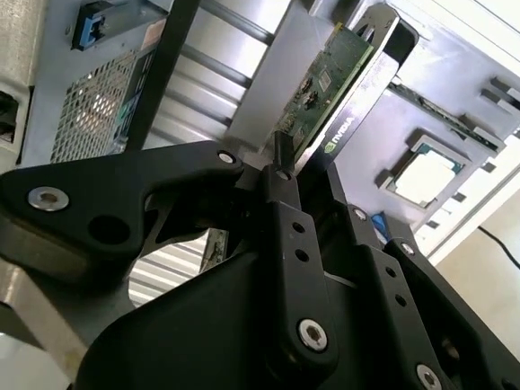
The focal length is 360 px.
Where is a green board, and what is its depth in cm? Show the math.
Position in the image: (334, 70)
Endpoints: (291, 136), (356, 35)
Size in pixels = √((356 - 291)² + (136 - 35)²) = 120 px
Real size ≈ 4.5 cm
Distance from the camera = focal length × real size / size in pixels = 360 × 4.5 / 120 = 13.5 cm
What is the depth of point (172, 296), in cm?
6.5
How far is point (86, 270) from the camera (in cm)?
6.2
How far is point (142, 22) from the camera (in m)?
0.20
